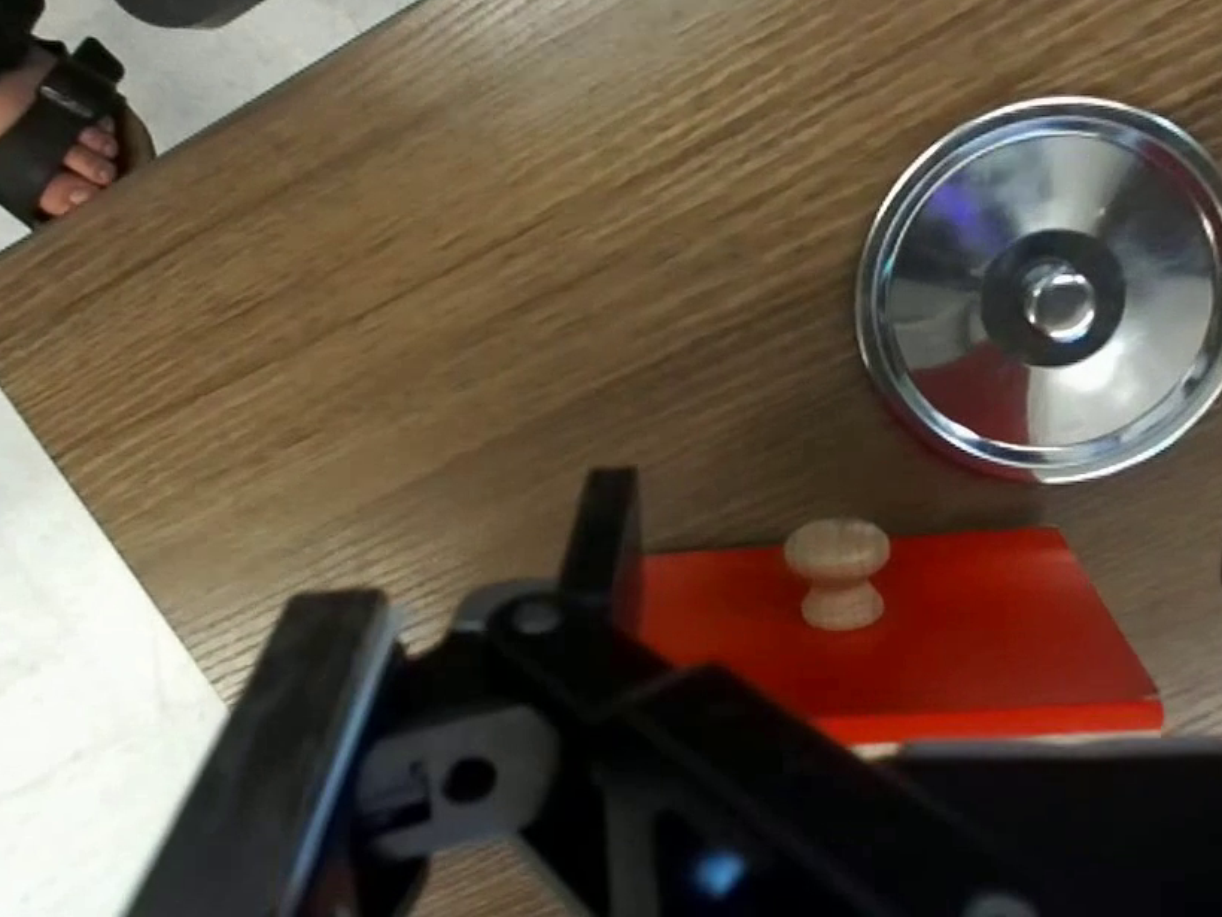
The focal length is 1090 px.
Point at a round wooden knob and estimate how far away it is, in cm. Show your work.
Location: (838, 546)
Endpoints: (836, 519), (836, 629)
Apparent size = 629 - 519 = 110 px
Actual size ≈ 2.5 cm
Depth = focal length · actual size / apparent size = 1090 · 2.5 / 110 = 24.8 cm
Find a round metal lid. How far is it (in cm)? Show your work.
Location: (1057, 295)
Endpoints: (941, 443), (1177, 128)
Apparent size = √((1177 - 941)² + (443 - 128)²) = 394 px
Actual size ≈ 9.2 cm
Depth = focal length · actual size / apparent size = 1090 · 9.2 / 394 = 25.5 cm
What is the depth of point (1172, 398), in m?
0.258
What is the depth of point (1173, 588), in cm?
29.4
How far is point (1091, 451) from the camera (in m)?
0.267
